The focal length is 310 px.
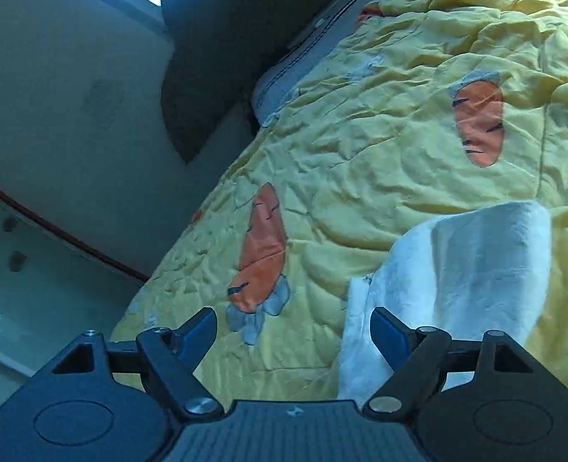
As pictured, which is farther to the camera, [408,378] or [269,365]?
[269,365]

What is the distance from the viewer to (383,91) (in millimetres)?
312

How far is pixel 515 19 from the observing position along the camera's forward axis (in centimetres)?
17.0

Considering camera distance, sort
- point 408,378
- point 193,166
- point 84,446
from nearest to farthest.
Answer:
1. point 84,446
2. point 408,378
3. point 193,166

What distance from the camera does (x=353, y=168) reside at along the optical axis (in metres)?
0.29

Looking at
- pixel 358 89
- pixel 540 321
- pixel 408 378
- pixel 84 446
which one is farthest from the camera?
pixel 358 89

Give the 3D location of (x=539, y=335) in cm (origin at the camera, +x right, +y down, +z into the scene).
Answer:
(11.8, 4.7, 10.3)

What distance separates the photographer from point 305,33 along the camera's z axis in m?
0.99

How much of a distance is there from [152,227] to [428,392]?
1.61m

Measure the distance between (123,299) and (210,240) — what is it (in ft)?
4.10

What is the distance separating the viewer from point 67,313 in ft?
3.79

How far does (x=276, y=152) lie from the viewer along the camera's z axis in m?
0.47

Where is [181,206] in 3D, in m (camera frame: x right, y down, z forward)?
(-0.499, -0.123, 1.464)

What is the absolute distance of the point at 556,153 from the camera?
0.427 feet

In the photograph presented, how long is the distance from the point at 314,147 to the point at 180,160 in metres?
1.11

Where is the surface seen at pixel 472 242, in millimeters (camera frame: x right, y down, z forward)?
(97, 5, 141)

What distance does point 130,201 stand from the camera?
1.41 metres

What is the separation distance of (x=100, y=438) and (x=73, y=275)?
1.66 m

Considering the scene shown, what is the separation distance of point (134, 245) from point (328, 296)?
61.17 inches

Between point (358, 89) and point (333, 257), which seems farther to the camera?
point (358, 89)

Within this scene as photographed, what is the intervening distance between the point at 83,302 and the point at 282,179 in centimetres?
136.2

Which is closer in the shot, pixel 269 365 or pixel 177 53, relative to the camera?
pixel 269 365

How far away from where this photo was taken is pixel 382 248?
0.22m
